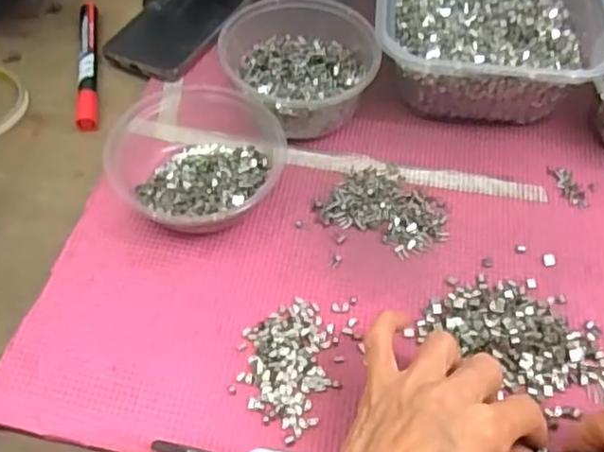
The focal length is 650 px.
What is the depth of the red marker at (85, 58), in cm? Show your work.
Opposite edges: (87, 1), (87, 131)
True span across the view ≈ 10.8 cm
Span in pixels = 131 − 1 = 130 px
Distance from the camera = focal length × true span ÷ span in pixels = 650 × 10.8 ÷ 130 = 54.0 cm
